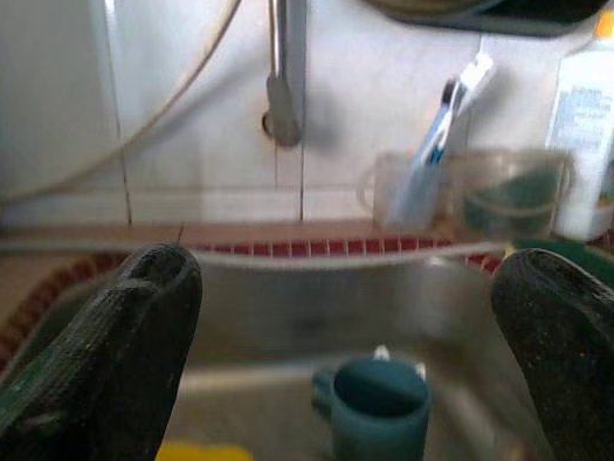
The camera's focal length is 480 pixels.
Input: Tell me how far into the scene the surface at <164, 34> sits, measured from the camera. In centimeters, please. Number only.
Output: 45.4
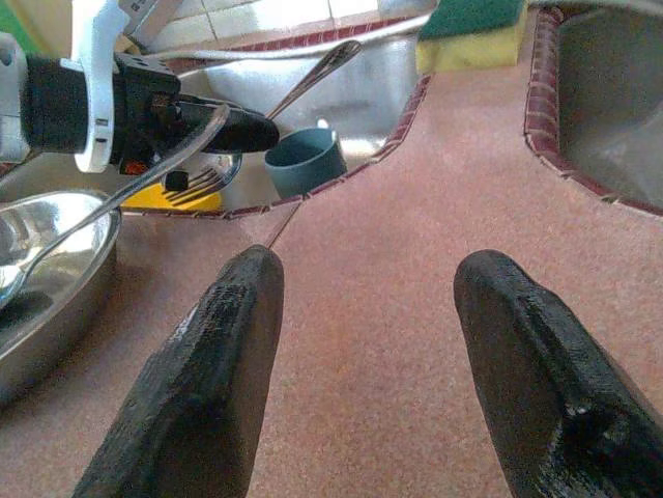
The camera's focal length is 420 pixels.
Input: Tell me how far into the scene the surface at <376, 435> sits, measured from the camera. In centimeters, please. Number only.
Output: 11.6
